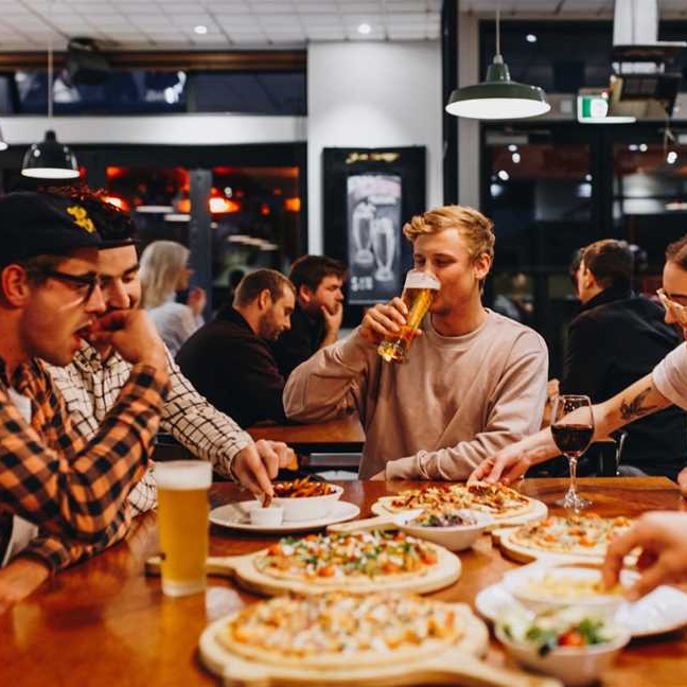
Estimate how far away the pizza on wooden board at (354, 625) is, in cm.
119.2
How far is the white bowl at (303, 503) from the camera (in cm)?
197.2
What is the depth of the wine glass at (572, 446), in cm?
222.9
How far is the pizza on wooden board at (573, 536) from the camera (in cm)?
175.2
